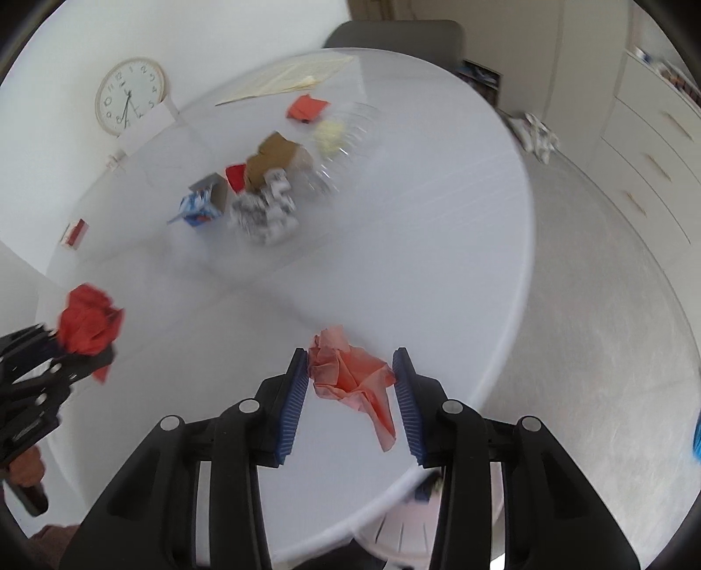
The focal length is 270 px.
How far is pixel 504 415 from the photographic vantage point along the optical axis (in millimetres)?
762

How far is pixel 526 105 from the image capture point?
1186mm

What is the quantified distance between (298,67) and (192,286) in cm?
62.8

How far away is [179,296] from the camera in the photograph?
0.258 metres

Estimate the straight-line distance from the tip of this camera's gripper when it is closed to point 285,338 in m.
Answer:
0.102

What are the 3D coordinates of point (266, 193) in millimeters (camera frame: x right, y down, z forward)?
(-79, -90, 235)

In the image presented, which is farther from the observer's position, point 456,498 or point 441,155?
point 441,155

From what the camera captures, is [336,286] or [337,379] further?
[336,286]

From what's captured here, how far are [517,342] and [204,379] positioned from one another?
1004 millimetres

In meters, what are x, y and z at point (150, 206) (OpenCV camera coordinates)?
(-0.348, -0.144, 0.360)

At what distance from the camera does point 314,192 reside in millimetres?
259

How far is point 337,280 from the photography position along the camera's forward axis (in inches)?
9.05

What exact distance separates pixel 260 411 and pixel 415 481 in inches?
5.77

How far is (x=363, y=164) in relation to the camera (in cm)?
28.9

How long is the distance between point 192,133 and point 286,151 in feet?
1.325

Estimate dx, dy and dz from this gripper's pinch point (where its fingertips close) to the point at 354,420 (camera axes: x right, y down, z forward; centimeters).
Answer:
(0.2, 5.8, 5.0)

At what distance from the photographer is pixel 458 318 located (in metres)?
0.197

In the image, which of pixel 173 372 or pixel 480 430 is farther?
pixel 173 372

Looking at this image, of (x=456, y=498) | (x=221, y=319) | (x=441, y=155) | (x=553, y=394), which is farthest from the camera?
(x=553, y=394)

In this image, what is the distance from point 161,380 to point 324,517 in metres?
0.204

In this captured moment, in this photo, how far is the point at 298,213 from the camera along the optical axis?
272 millimetres

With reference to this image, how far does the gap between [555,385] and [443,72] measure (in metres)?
1.058

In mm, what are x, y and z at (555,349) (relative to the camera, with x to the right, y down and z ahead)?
(798, 233, 811)

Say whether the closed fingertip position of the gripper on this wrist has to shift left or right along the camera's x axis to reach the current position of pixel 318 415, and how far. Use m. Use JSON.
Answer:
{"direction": "left", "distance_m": 0.025}

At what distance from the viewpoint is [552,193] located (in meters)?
1.104

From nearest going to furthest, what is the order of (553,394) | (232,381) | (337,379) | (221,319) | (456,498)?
(456,498) < (337,379) < (232,381) < (221,319) < (553,394)

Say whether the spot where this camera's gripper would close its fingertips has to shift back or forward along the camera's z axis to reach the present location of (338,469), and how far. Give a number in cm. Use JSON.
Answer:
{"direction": "forward", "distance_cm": 3.5}
